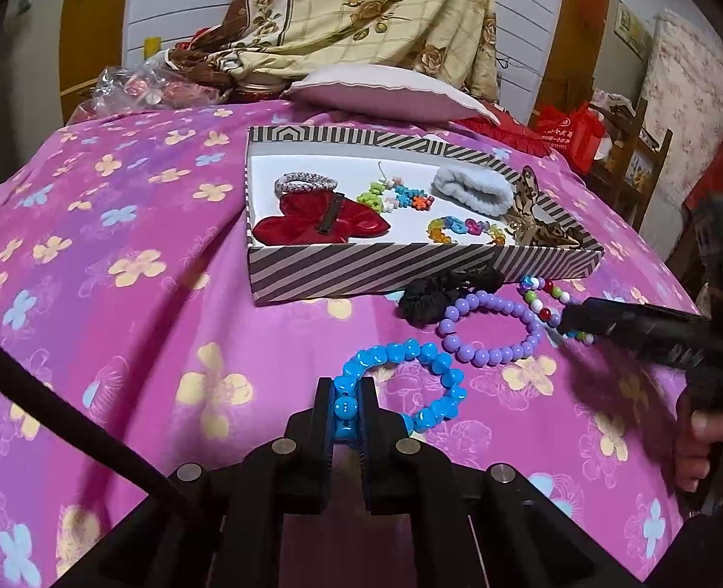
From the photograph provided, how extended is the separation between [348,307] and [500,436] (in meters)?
0.106

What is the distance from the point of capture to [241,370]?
129mm

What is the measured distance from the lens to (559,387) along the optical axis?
15.4 cm

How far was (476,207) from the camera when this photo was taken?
0.959ft

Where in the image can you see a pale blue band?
(472,190)

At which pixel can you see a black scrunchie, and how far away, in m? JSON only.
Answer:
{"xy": [439, 293], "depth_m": 0.170}

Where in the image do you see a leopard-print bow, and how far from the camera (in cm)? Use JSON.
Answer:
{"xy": [534, 223], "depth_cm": 27.2}

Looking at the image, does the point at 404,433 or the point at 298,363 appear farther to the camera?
the point at 298,363

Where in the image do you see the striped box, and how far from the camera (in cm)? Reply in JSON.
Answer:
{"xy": [397, 268], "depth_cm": 16.7}

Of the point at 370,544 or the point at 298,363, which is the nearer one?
the point at 370,544

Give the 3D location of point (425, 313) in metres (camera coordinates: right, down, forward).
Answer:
(0.034, 0.010, 0.161)

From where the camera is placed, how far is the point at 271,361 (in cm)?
13.6

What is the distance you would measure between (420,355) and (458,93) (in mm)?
588

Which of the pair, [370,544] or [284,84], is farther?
[284,84]

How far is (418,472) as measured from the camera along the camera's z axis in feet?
0.215

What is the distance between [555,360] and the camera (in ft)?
0.560

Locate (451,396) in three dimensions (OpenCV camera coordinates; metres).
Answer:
(0.042, 0.047, 0.134)

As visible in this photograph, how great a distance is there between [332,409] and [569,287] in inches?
9.98

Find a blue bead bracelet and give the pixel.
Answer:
(427, 372)

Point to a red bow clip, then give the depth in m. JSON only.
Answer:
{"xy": [320, 223], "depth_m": 0.185}

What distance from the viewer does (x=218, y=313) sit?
5.41 inches

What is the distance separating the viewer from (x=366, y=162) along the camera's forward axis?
12.97 inches

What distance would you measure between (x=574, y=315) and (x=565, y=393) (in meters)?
0.051
